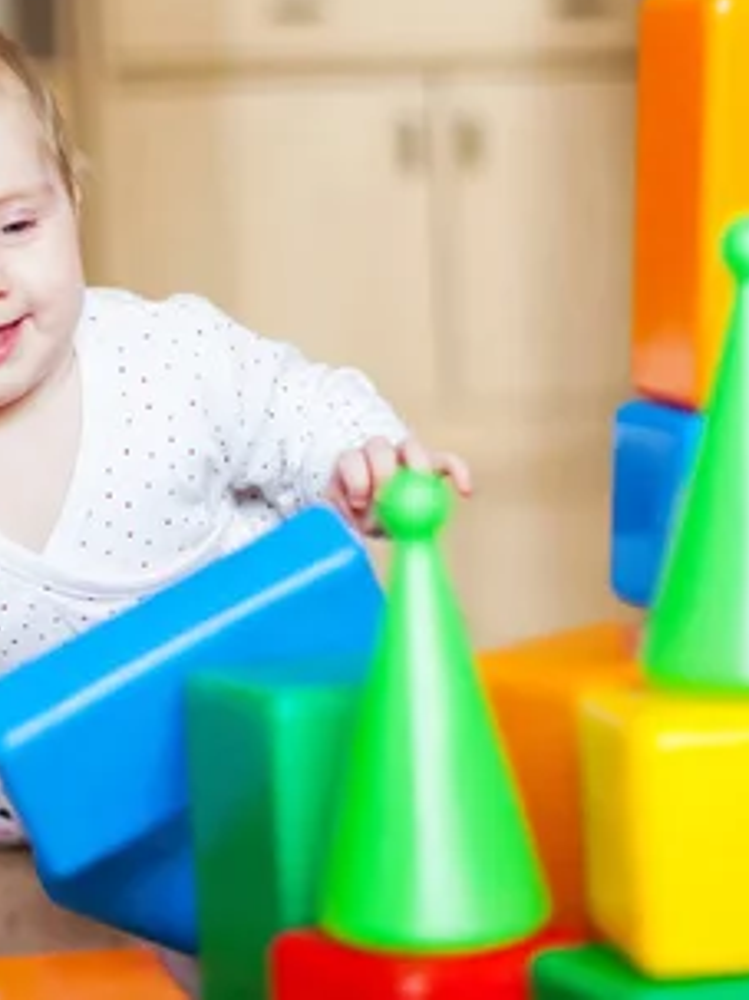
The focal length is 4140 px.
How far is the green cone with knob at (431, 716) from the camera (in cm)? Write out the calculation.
Opposite edges: (444, 477), (371, 950)
Actual size ≈ 14.3 cm
Size in pixels = sqrt((444 - 371)^2 + (950 - 477)^2) = 479 px
Distance from the camera = focal length * actual size / size in pixels = 4140 * 14.3 / 479 = 123.6 cm
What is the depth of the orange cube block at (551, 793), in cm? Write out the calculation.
Opposite edges: (507, 646), (585, 928)
Actual size ≈ 9.5 cm
Size in pixels = sqrt((585 - 507)^2 + (928 - 646)^2) = 293 px
Distance from the camera = focal length * actual size / size in pixels = 4140 * 9.5 / 293 = 134.2 cm
